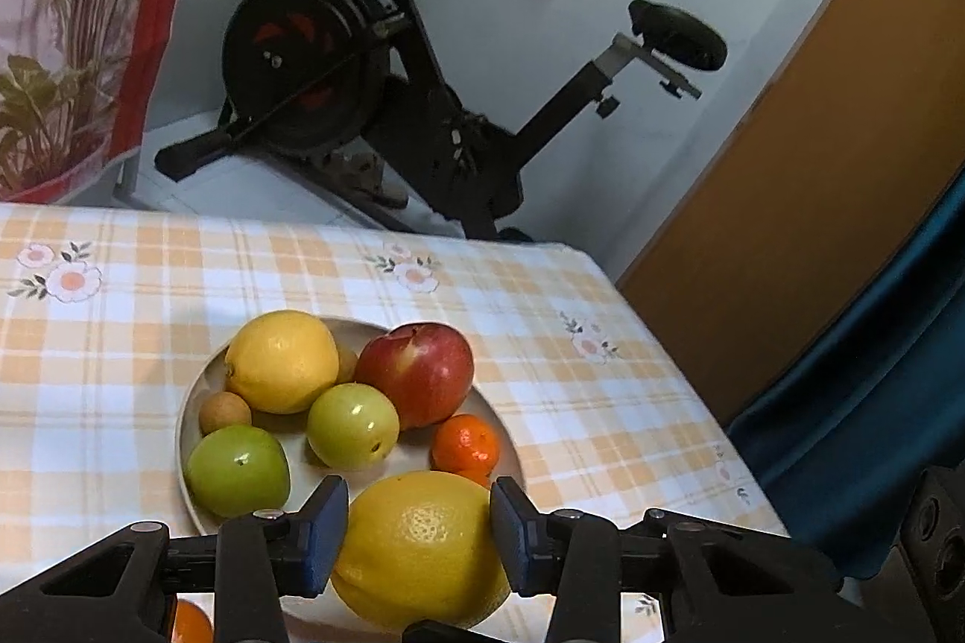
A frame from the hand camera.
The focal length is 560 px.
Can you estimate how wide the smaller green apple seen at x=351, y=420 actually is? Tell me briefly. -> I'd put it at 4.7 cm.
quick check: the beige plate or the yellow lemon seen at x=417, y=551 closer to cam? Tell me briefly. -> The yellow lemon, by the look of it.
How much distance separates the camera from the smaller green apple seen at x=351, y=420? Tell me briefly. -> Its depth is about 27.3 cm.
